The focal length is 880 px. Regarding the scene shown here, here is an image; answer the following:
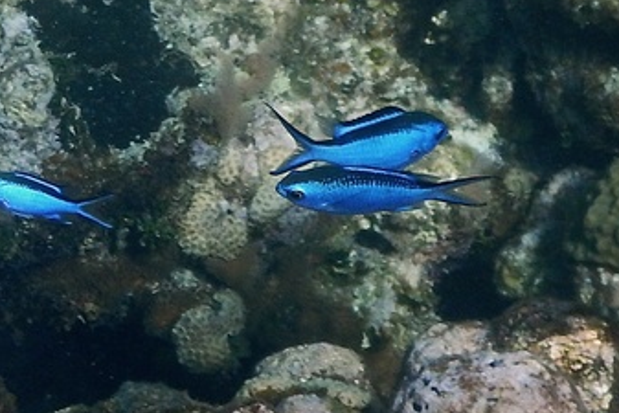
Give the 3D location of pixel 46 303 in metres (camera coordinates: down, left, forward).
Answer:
(0.66, 1.77, 5.88)

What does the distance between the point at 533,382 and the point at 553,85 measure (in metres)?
2.50

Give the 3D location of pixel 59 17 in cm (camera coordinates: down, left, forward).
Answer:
(-124, 163, 563)

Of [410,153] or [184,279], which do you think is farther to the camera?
[184,279]

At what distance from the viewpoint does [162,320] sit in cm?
578

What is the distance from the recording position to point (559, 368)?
4290 mm

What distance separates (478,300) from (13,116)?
10.9 feet

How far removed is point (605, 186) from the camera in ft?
17.5

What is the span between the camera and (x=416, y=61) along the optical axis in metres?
6.44

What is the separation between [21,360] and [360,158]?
11.9 ft

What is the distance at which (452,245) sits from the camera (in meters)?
6.11

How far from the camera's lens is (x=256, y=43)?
6.07m

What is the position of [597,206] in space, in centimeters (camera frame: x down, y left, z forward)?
(0, -167, 531)

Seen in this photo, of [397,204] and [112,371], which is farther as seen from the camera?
[112,371]

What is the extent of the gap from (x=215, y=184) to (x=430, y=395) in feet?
7.50

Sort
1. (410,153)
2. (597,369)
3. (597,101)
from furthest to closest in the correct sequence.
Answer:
(597,101), (597,369), (410,153)

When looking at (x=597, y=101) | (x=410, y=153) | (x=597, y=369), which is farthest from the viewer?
(x=597, y=101)

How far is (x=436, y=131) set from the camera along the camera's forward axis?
12.4 feet

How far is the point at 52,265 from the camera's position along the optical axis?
5.79m

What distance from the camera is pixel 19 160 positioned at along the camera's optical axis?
5.47 m

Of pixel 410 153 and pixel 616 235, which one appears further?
pixel 616 235

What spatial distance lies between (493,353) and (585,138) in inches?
88.2

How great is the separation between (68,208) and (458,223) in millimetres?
2836
